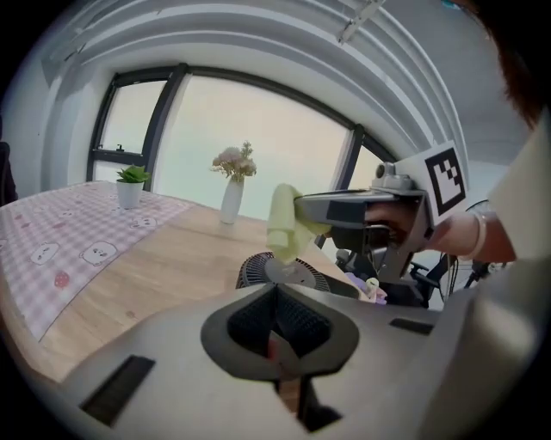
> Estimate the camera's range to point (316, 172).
112.6 cm
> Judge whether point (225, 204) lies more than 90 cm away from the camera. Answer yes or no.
No
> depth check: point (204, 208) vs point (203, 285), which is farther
Point (204, 208)
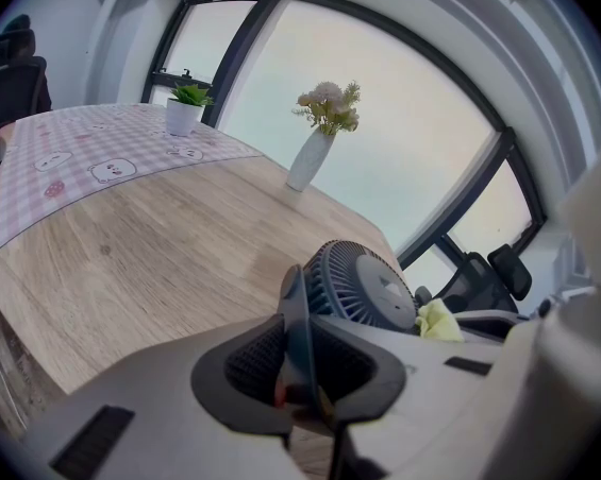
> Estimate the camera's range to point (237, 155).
44.6 cm
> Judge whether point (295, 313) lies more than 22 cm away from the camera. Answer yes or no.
No
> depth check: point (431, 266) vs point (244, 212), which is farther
Point (431, 266)
